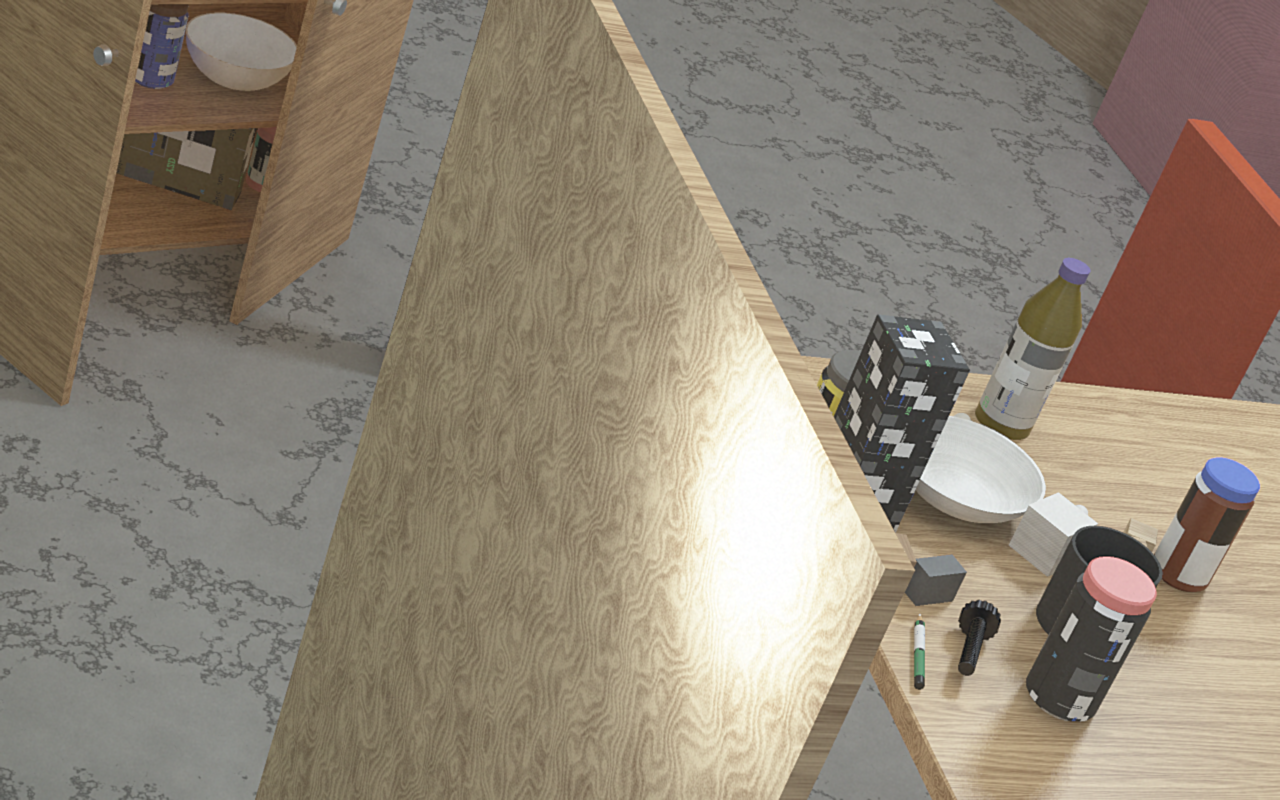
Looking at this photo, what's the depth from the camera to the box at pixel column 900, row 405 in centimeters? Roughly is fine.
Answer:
It's about 217 centimetres away.
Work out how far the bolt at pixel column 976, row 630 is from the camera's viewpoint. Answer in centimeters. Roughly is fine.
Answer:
It's about 214 centimetres away.
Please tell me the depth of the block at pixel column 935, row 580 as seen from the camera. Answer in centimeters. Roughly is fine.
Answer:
218 centimetres, roughly.
